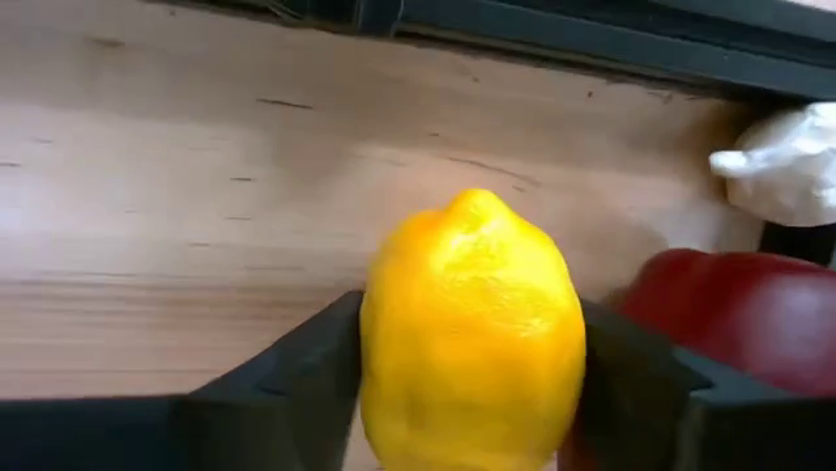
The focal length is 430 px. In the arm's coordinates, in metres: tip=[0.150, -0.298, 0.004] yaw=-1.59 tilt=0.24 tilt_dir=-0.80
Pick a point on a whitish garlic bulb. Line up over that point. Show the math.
Whitish garlic bulb: at (784, 165)
Going straight down, the gripper lands at: (469, 309)
Offset right in the picture ≈ 0.082 m
Offset up in the picture ≈ 0.038 m
Picture right, in the arm's axes = (cos(yaw), sin(yaw)) = (cos(-1.59), sin(-1.59)) = (-0.019, -1.000)
Picture up, in the arm's axes = (-sin(yaw), cos(yaw)) = (1.000, -0.019)
Move = offset right * picture right + offset up * picture up = 0.082 * (-0.019, -1.000) + 0.038 * (1.000, -0.019) = (0.036, -0.083) m
Target = tip + move = (0.150, -0.298) + (0.036, -0.083) = (0.186, -0.381) m
Length of the move = sqrt(0.036^2 + (-0.083)^2) = 0.090 m
Lined up to begin with (within 0.02 m)? 0.090 >= 0.02, so no
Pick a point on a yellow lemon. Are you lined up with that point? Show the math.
Yellow lemon: at (473, 343)
Going straight down, the gripper lands at: (469, 309)
Offset right in the picture ≈ -0.009 m
Offset up in the picture ≈ 0.008 m (measured parallel to the ground, though from here the point appears below the landing spot)
Picture right, in the arm's axes = (cos(yaw), sin(yaw)) = (cos(-1.59), sin(-1.59)) = (-0.019, -1.000)
Picture up, in the arm's axes = (-sin(yaw), cos(yaw)) = (1.000, -0.019)
Move = offset right * picture right + offset up * picture up = -0.009 * (-0.019, -1.000) + 0.008 * (1.000, -0.019) = (0.008, 0.009) m
Target = tip + move = (0.150, -0.298) + (0.008, 0.009) = (0.158, -0.289) m
Length of the move = sqrt(0.008^2 + 0.009^2) = 0.012 m
Lined up (within 0.02 m)? 0.012 < 0.02, so yes
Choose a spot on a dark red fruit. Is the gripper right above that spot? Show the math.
Dark red fruit: at (738, 314)
Going straight down, the gripper lands at: (469, 309)
Offset right in the picture ≈ 0.043 m
Offset up in the picture ≈ 0.010 m
Picture right, in the arm's axes = (cos(yaw), sin(yaw)) = (cos(-1.59), sin(-1.59)) = (-0.019, -1.000)
Picture up, in the arm's axes = (-sin(yaw), cos(yaw)) = (1.000, -0.019)
Move = offset right * picture right + offset up * picture up = 0.043 * (-0.019, -1.000) + 0.010 * (1.000, -0.019) = (0.009, -0.043) m
Target = tip + move = (0.150, -0.298) + (0.009, -0.043) = (0.159, -0.341) m
Length of the move = sqrt(0.009^2 + (-0.043)^2) = 0.044 m
Lined up (within 0.02 m)? 0.044 >= 0.02, so no
